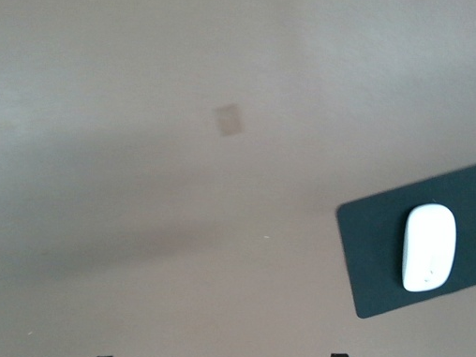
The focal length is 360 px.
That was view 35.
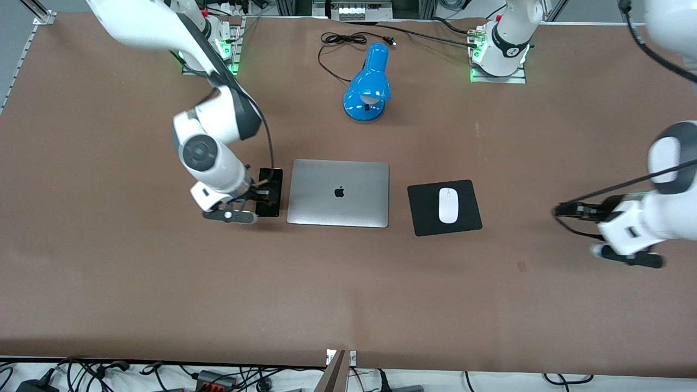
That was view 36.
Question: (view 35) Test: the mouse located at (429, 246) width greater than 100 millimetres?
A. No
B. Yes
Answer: A

